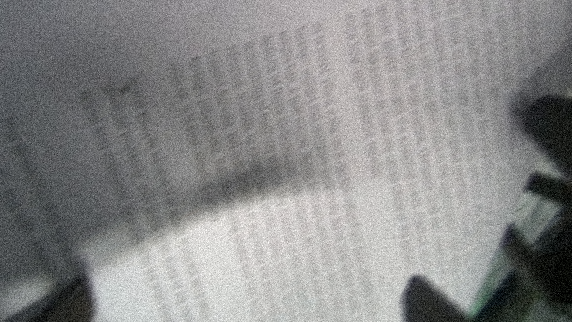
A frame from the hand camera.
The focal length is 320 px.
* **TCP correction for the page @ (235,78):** 0.2 cm to the left, 5.3 cm up
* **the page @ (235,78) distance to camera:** 9.9 cm
